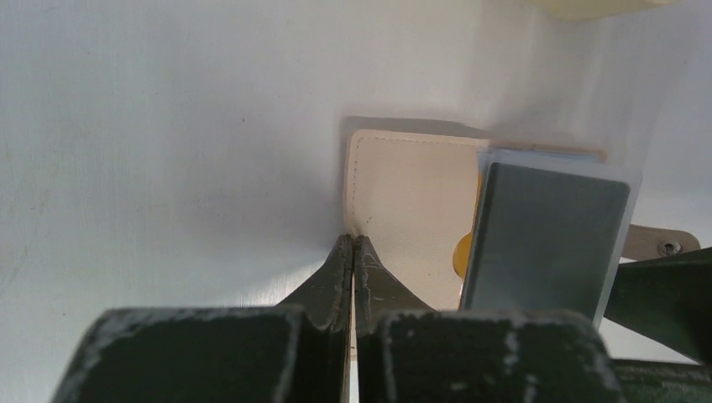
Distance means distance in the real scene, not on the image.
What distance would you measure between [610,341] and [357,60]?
26.6 cm

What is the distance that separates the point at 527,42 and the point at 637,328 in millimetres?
156

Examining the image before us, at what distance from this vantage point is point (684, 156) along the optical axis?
0.243 m

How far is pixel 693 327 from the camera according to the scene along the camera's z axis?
171 millimetres

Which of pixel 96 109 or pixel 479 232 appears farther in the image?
pixel 479 232

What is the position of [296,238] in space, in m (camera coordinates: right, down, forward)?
(-0.024, 0.014, 0.145)

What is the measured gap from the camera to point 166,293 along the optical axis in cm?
12.9

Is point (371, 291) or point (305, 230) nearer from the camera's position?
point (371, 291)

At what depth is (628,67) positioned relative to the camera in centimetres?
20.0

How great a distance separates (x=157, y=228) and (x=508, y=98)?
0.160m

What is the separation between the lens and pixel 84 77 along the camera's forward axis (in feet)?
0.348

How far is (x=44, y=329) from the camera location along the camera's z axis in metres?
0.117

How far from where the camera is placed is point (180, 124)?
119mm

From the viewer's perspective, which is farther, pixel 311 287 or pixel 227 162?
pixel 227 162

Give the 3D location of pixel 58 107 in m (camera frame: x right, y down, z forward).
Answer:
(-0.088, -0.028, 0.105)

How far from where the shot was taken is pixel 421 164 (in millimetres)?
156

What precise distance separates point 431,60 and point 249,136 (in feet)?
0.267

